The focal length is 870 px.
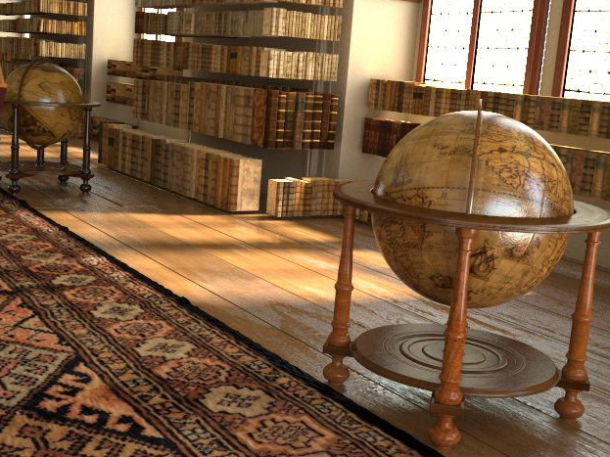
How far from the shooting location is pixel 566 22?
25.9 feet

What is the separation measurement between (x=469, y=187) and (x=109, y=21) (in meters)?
13.4

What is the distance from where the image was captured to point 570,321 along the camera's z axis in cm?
583

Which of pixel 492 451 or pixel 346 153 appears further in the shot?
pixel 346 153

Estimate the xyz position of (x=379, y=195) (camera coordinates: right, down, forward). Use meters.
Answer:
(0.33, -0.15, 3.91)

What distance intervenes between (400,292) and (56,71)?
5003 mm

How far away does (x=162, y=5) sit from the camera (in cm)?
1083

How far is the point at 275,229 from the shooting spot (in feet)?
27.1

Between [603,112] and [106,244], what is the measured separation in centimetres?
410

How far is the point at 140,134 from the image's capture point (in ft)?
35.9

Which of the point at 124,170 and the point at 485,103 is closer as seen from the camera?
the point at 485,103

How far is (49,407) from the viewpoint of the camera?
366 centimetres

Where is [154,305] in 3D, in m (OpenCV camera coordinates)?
(-0.93, 0.47, 5.30)

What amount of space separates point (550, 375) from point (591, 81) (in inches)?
177

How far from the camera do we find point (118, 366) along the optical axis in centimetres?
422

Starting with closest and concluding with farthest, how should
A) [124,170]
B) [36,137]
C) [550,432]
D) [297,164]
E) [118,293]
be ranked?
[550,432]
[118,293]
[36,137]
[297,164]
[124,170]

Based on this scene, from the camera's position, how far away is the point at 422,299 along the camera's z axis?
607 centimetres

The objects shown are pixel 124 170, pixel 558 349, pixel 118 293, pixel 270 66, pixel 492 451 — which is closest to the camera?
pixel 492 451

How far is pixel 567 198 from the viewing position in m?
3.78

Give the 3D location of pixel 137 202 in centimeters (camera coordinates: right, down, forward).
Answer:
(-178, -28, 918)

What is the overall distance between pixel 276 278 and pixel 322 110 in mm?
3188

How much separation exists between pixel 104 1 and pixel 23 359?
41.2 feet

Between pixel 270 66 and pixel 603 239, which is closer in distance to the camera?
pixel 603 239
